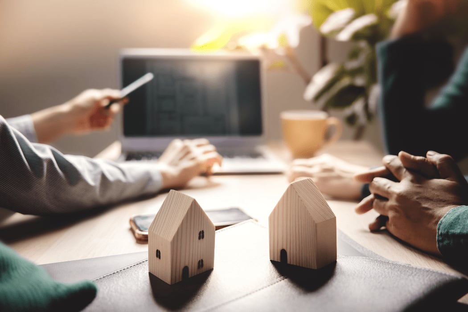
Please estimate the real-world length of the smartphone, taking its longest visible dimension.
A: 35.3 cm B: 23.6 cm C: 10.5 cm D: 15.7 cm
D
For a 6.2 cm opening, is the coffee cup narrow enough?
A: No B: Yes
A
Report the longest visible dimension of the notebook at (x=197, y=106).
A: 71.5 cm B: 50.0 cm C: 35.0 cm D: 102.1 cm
C
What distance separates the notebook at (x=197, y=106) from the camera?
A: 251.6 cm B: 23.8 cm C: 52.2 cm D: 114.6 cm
D
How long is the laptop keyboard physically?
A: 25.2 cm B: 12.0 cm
A
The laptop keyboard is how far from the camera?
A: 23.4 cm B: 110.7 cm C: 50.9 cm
B
